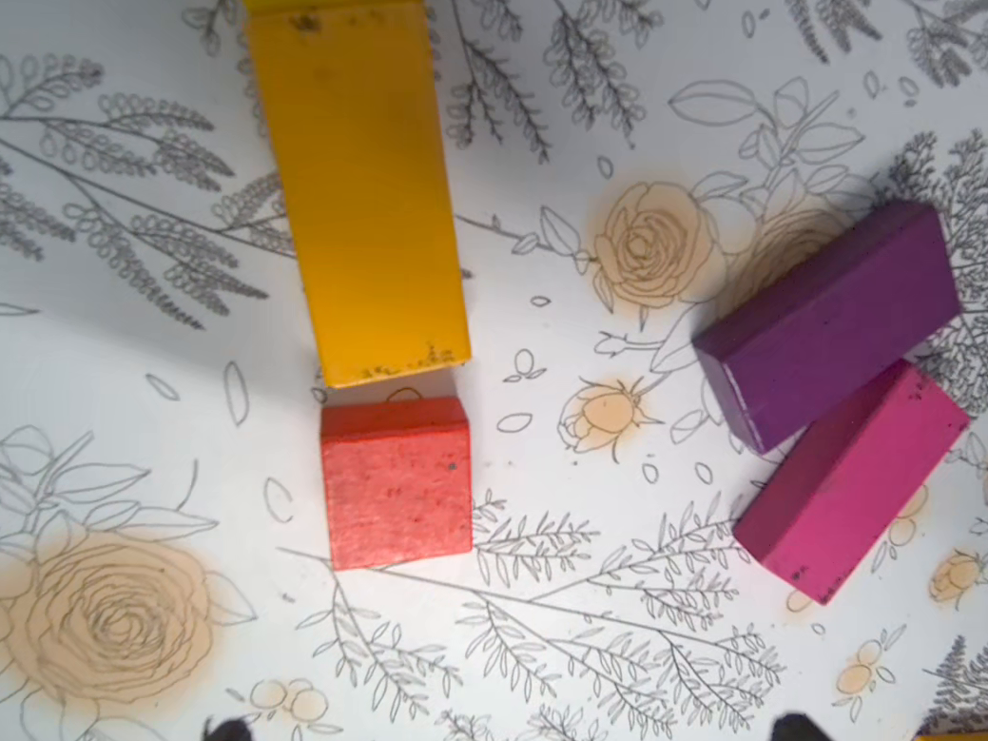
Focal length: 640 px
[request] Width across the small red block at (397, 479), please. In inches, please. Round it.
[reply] 1 inch
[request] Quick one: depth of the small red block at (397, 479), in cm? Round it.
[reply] 13 centimetres
